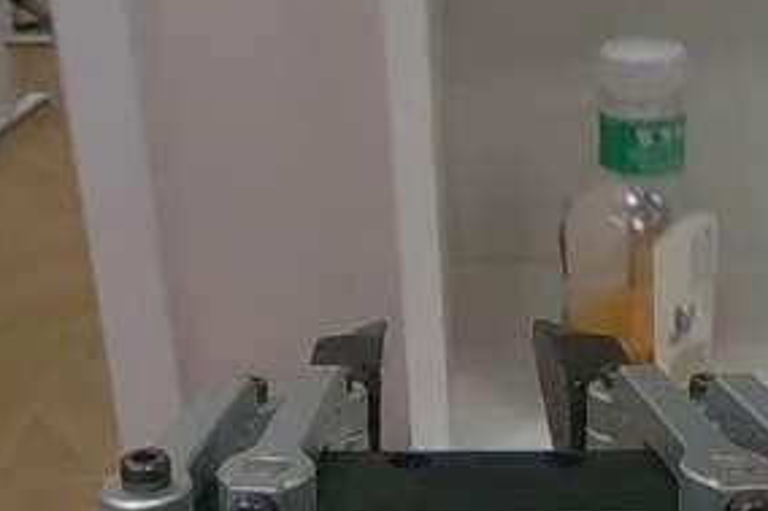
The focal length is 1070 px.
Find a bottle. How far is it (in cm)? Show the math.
Location: (612, 223)
Edges: (582, 189), (675, 204)
Size in pixels = sqrt((675 - 582)**2 + (204 - 189)**2) = 94 px
Physical size ~ 4.4 cm
Depth = focal length * physical size / size in pixels = 1070 * 4.4 / 94 = 50.1 cm
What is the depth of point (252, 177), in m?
0.73
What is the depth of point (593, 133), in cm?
70.7
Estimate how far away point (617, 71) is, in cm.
47.7
